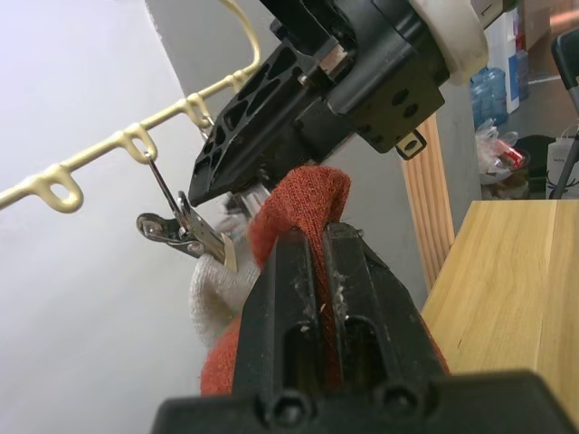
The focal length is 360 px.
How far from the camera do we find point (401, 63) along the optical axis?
102 millimetres

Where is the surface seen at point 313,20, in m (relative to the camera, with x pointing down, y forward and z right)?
(-0.056, 0.101, 0.006)

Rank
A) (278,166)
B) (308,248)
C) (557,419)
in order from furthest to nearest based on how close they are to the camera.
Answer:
(278,166)
(308,248)
(557,419)

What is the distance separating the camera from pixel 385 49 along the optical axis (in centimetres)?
10.2

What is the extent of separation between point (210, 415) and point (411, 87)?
0.10m

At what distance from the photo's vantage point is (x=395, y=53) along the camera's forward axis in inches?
4.00

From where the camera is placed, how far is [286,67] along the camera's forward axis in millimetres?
116

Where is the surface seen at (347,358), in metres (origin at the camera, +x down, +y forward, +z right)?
(0.026, 0.064, 0.010)

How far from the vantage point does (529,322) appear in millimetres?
316

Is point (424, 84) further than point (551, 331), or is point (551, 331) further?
point (551, 331)

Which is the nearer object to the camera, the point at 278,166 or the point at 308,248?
the point at 308,248

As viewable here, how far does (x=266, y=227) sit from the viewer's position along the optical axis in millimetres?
111

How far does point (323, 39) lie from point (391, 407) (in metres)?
0.09

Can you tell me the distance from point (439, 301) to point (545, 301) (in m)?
0.09

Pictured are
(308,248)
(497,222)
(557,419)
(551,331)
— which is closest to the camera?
(557,419)

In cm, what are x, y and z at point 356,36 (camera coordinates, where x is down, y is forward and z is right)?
(-5.2, 10.2, 1.9)

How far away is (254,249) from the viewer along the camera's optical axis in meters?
0.12

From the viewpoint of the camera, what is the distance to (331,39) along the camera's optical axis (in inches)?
3.95

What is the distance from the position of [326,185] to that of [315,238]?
0.03 metres

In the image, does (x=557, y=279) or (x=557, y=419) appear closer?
(x=557, y=419)

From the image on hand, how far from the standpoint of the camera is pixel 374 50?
102 millimetres

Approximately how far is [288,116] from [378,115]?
1.14 inches
